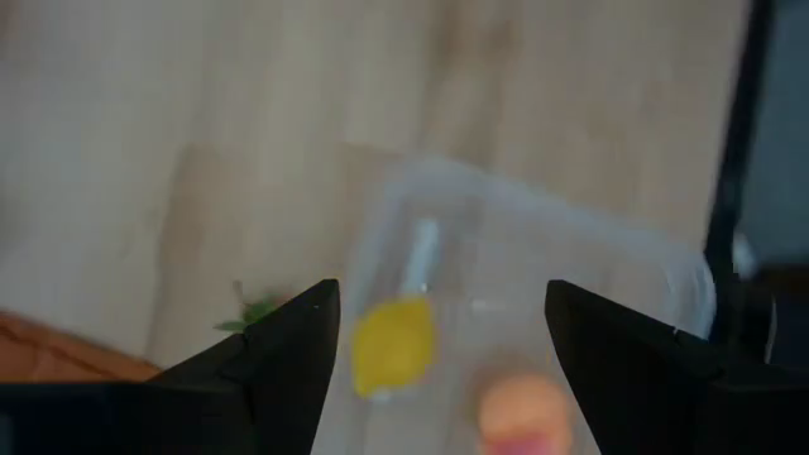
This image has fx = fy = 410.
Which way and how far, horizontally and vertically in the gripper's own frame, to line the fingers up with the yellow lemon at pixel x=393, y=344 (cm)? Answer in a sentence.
The gripper should go 2 cm to the left and 7 cm down.
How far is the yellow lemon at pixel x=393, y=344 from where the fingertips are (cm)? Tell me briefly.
Approximately 11 cm.
